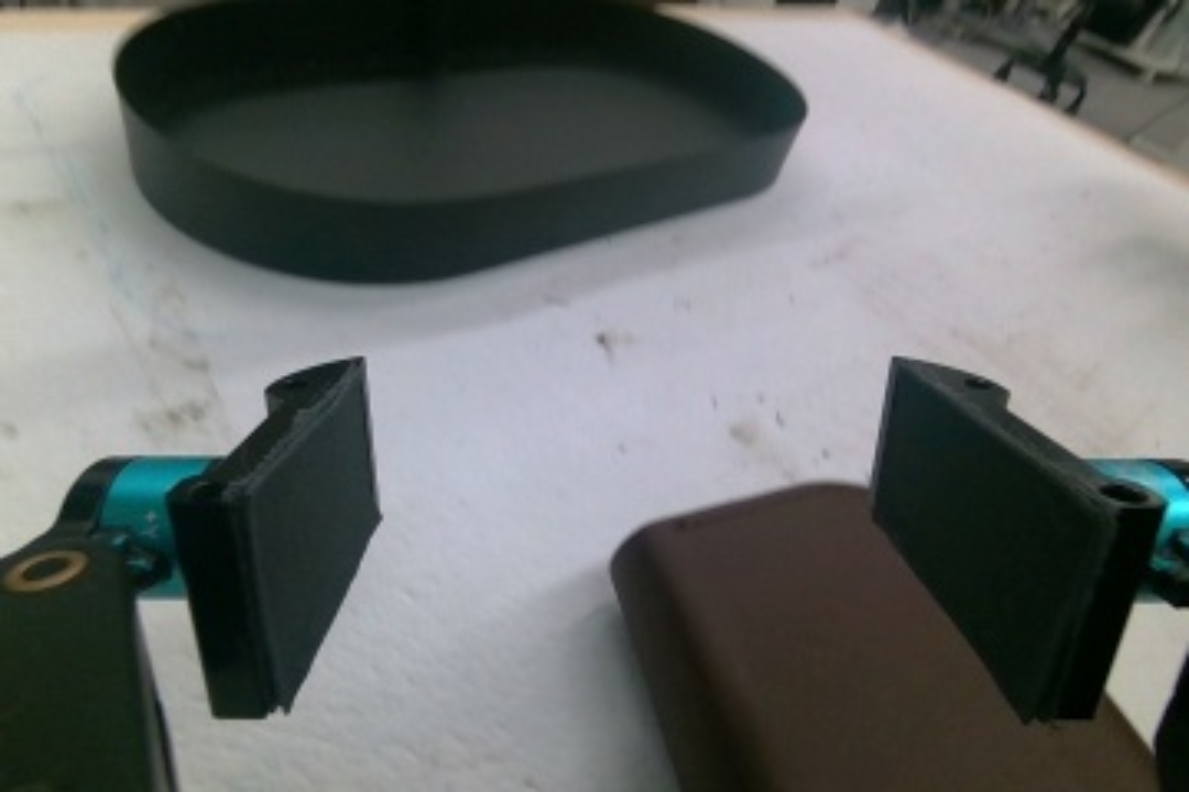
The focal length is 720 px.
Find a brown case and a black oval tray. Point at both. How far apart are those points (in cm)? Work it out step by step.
Brown case: at (827, 694), depth ~ 12.5 cm
Black oval tray: at (384, 140), depth ~ 28.4 cm
Gap across the image ~ 19.4 cm
Depth gap = 28.4 - 12.5 = 15.9 cm
Total distance = sqrt(gap across the image**2 + depth gap**2) = sqrt(19.4**2 + 15.9**2) = 25.1 cm
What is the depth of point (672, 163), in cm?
26.4
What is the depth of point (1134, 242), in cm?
38.4
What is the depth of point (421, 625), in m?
0.148
